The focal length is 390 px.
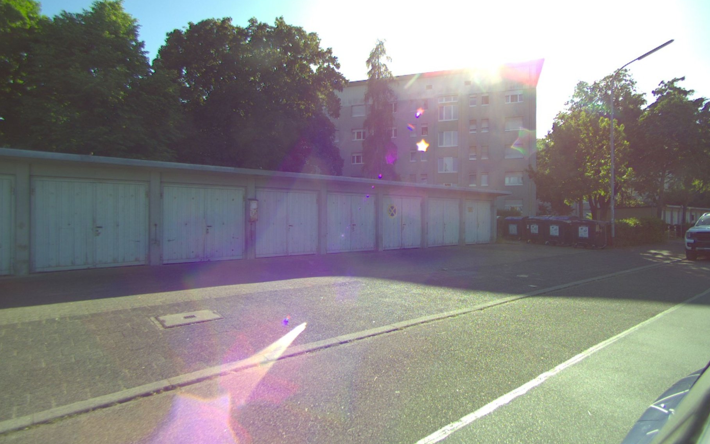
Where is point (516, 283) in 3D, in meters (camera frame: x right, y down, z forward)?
(3.75, 1.36, 9.07)

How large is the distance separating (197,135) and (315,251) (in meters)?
13.7

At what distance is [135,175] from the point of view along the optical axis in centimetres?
1054

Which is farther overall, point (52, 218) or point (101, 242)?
point (101, 242)

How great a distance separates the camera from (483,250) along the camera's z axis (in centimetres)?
1661

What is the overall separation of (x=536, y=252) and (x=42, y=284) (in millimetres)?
15793

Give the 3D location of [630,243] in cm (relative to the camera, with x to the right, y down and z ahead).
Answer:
(1397, 104, 1982)

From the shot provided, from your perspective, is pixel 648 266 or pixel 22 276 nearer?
pixel 22 276

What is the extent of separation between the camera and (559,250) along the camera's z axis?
633 inches

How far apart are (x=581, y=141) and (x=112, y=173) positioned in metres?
25.1

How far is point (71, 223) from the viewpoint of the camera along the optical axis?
9.77 metres

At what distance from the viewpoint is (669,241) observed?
22.5 meters

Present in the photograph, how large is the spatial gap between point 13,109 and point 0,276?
13.1m

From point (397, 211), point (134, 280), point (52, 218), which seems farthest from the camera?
point (397, 211)

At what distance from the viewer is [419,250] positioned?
1584cm

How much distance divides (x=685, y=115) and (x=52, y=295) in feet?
110

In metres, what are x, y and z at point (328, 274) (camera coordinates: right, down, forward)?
(-0.64, 1.24, 9.50)

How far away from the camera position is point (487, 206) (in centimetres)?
2105

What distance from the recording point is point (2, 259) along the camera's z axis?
8.99 meters

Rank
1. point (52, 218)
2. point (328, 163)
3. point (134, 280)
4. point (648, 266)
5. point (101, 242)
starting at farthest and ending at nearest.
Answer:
point (328, 163)
point (648, 266)
point (101, 242)
point (52, 218)
point (134, 280)

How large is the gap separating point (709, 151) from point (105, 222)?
113 feet

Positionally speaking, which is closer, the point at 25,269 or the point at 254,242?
the point at 25,269

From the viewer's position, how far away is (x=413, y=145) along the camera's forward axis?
42312mm
